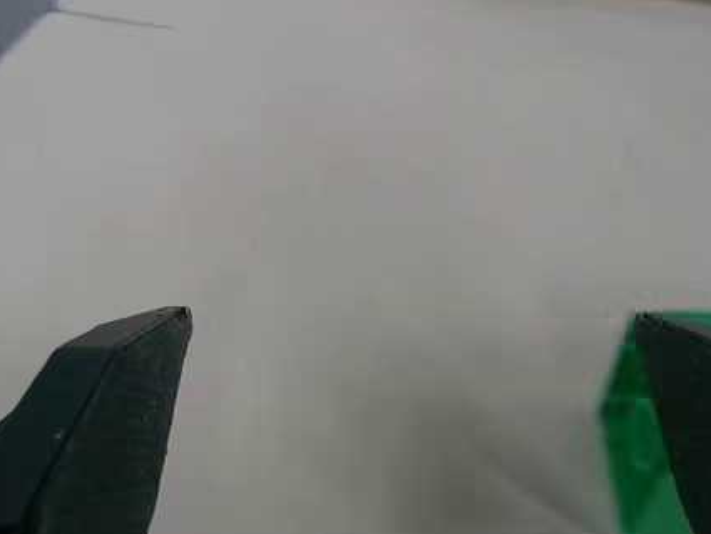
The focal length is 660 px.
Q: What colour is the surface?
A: Pale grey or off-white
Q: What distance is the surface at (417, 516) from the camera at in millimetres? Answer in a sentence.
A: Relative to the camera, the surface at (417, 516) sits at a depth of 120 millimetres.
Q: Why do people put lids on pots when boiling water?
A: A lid traps heat so the water boils faster.
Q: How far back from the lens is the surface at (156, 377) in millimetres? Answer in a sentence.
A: The picture puts the surface at (156, 377) at a depth of 88 millimetres.
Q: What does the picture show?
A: A close-up of a pale, blurry surface with two dark gripper fingers and a green object partly behind the right one.
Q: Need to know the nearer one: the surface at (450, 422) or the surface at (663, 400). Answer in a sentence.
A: Between the surface at (450, 422) and the surface at (663, 400), the one closer to the camera is the surface at (663, 400).
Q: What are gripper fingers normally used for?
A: Grasping and holding objects
